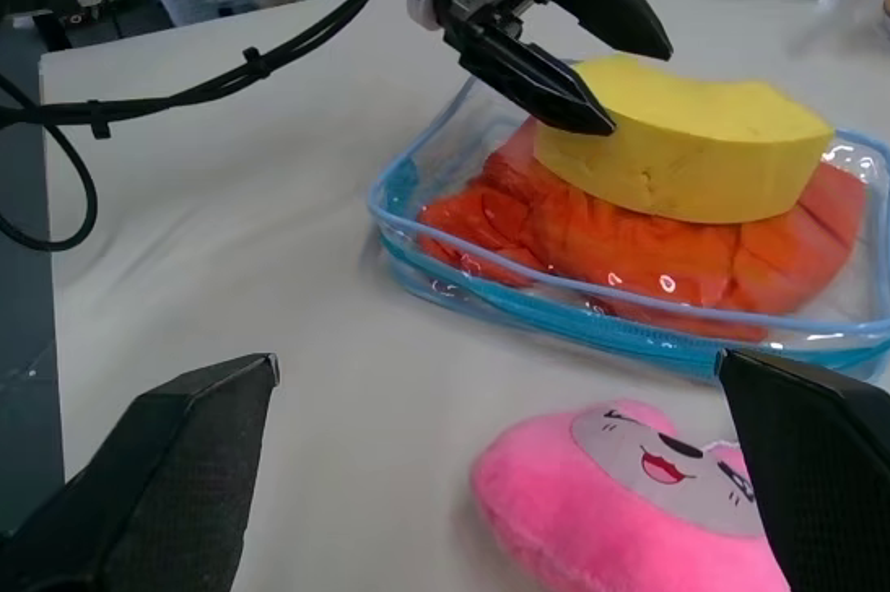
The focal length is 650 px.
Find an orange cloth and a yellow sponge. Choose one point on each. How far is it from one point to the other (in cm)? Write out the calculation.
Orange cloth: at (768, 265), depth ~ 28.4 cm
Yellow sponge: at (700, 152), depth ~ 27.2 cm
Gap across the image ~ 5.9 cm
Depth gap = 28.4 - 27.2 = 1.2 cm
Straight-line distance = sqrt(gap across the image**2 + depth gap**2) = sqrt(5.9**2 + 1.2**2) = 6.0 cm
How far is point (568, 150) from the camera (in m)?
0.30
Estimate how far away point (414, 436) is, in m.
0.26
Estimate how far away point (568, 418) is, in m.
0.20
